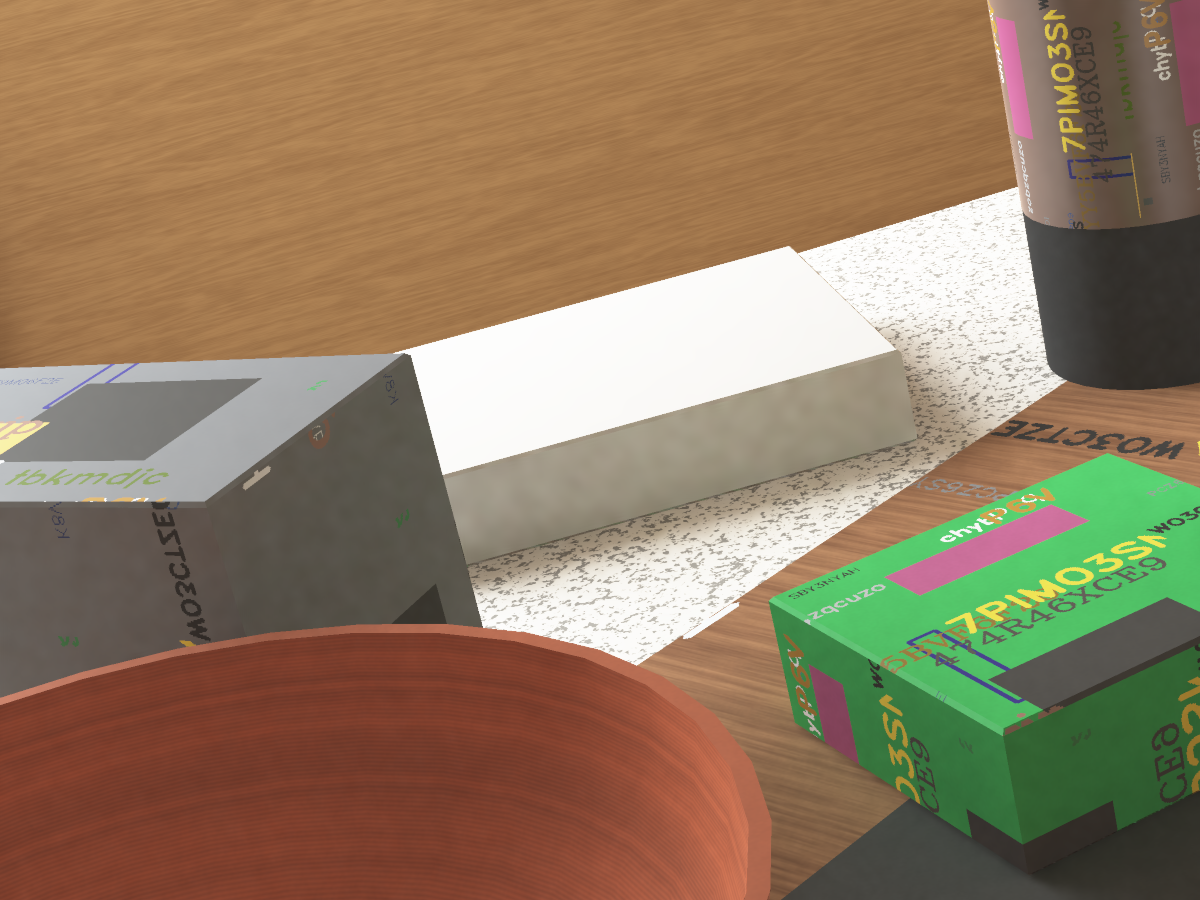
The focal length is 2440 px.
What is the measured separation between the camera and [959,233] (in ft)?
2.33

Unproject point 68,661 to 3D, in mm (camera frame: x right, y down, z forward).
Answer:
(-97, 39, 446)

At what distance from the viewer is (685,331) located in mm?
609

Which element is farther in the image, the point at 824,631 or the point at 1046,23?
the point at 1046,23

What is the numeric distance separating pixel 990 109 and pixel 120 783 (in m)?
2.51

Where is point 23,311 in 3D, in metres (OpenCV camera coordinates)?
(-0.628, -0.151, 2.655)

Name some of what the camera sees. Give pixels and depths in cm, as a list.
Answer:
- box (1018,660): 40.1 cm

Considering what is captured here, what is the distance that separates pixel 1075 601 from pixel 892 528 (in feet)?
0.37

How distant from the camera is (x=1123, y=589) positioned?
0.42m

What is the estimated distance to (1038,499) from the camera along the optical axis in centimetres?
45.8

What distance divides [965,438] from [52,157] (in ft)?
7.13

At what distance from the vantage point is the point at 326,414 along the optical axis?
1.455ft

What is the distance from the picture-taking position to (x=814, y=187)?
2.80 meters

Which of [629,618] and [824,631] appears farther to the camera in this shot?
[629,618]

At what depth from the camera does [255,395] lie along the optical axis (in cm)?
46.2

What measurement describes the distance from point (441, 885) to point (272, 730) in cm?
4.1

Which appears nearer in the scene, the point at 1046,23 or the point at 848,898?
the point at 848,898

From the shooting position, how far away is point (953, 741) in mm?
397
